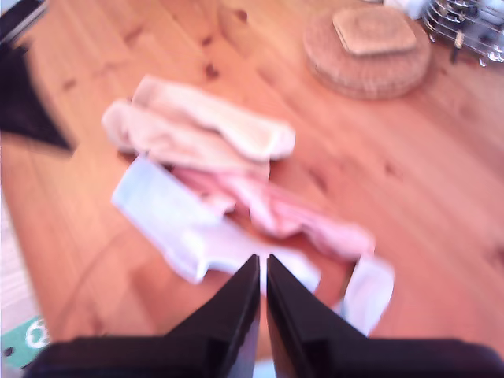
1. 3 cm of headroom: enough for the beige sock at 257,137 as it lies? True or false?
false
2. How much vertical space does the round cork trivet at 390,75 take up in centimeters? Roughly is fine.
~3 cm
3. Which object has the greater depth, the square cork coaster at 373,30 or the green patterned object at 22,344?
the square cork coaster
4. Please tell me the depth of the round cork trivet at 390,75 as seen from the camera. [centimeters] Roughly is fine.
~48 cm
